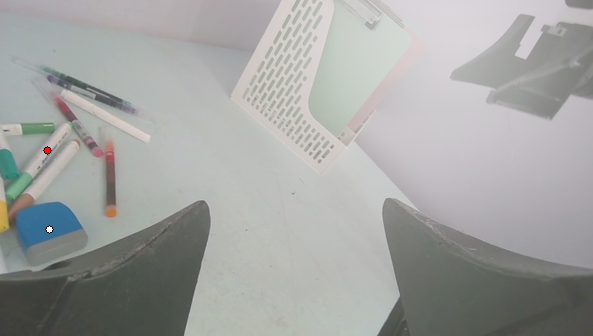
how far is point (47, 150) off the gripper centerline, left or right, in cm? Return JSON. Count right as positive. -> {"right_cm": -27.8}
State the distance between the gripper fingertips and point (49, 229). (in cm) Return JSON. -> {"estimate_cm": 26.0}
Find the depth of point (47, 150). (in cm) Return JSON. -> {"estimate_cm": 33.3}
